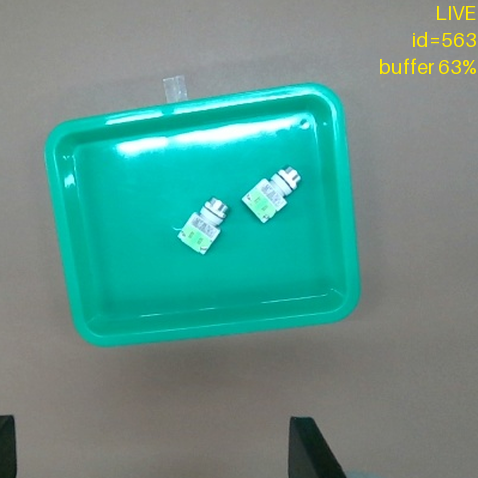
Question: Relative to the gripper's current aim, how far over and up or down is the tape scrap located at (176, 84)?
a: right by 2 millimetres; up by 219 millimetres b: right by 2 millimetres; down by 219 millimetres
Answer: a

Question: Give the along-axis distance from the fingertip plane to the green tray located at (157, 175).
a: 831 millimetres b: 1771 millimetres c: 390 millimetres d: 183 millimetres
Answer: c

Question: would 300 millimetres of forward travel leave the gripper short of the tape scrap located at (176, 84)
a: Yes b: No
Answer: a

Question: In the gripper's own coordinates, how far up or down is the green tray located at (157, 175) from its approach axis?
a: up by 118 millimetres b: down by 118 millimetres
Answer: a

